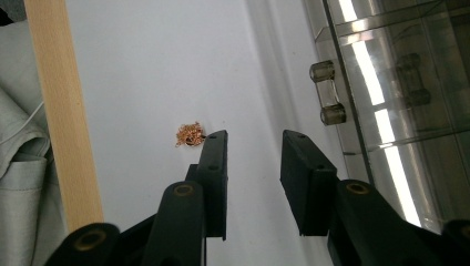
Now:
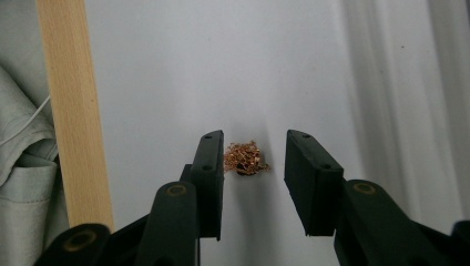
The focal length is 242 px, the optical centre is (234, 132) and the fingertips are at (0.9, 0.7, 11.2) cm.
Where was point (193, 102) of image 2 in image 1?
[154, 98]
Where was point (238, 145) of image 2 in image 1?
[187, 126]
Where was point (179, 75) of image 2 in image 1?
[143, 80]
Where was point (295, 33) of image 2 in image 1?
[222, 47]
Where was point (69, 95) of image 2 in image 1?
[59, 101]
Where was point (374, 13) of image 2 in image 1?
[273, 32]
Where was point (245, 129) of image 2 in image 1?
[191, 114]
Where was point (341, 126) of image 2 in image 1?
[258, 108]
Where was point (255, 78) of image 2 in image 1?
[197, 78]
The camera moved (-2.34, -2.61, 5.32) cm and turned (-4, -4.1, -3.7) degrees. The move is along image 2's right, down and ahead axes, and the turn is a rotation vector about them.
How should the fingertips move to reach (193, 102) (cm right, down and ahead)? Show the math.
Match in image 1: (154, 98)
Lens distortion: small
With the camera's turn undone = (154, 98) rotated by (4, 4.1, 3.7) degrees = (175, 77)
Parallax in y = 77 - 102 = -25 px
Pixels from centre = 77 - 132 = -55 px
Depth = (focal length * move down - pixels from centre * move ahead) / parallax = (242 * (-2.61) - (-55) * 5.32) / (-25) = (-631.62 - (-292.6)) / (-25) = -339.02 / (-25) = 13.6 cm
Right of the camera = (x - centre x) * depth / focal length = (193 - 234) * 13.6 / 242 = -2.3 cm
Down from the camera = (y - centre y) * depth / focal length = (102 - 132) * 13.6 / 242 = -1.7 cm
From the fingertips = (right, down, depth) - fingertips = (-2.3, -1.7, 13.6) - (0.9, 0.7, 11.2) = (-3.2, -2.4, 2.4) cm
Is that point where the fingertips would close? no
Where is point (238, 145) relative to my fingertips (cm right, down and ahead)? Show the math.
Match in image 1: (187, 126)
Lens distortion: small
With the camera's turn undone = (187, 126) rotated by (4, 4.1, 3.7) degrees = (206, 107)
Parallax in y = 107 - 145 = -38 px
Pixels from centre = 107 - 132 = -25 px
Depth = (focal length * move down - pixels from centre * move ahead) / parallax = (242 * (-2.61) - (-25) * 5.32) / (-38) = (-631.62 - (-133)) / (-38) = -498.62 / (-38) = 13.1 cm
Right of the camera = (x - centre x) * depth / focal length = (238 - 234) * 13.1 / 242 = 0.2 cm
Down from the camera = (y - centre y) * depth / focal length = (145 - 132) * 13.1 / 242 = 0.7 cm
From the fingertips = (right, down, depth) - fingertips = (0.2, 0.7, 13.1) - (0.9, 0.7, 11.2) = (-0.7, 0.0, 1.9) cm
Is that point where the fingertips would close? no
